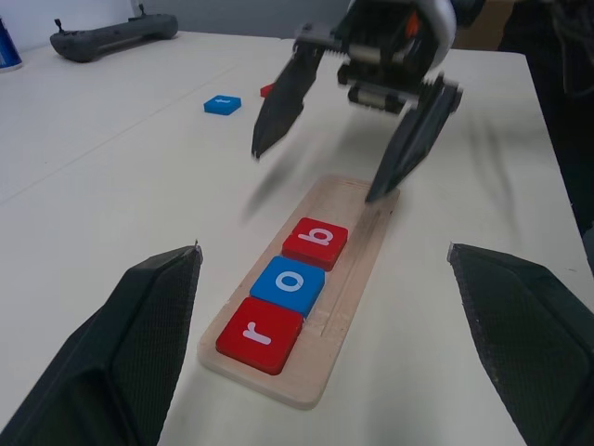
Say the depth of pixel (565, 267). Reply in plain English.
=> The range from the camera to pixel (565, 267) is 8.6 inches.
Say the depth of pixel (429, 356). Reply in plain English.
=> The range from the camera to pixel (429, 356) is 6.8 inches.
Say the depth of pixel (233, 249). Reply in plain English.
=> The range from the camera to pixel (233, 249) is 9.2 inches.
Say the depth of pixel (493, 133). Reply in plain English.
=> The range from the camera to pixel (493, 133) is 14.3 inches.
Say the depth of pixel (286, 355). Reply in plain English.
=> The range from the camera to pixel (286, 355) is 6.4 inches.
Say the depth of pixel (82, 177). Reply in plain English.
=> The range from the camera to pixel (82, 177) is 12.1 inches.
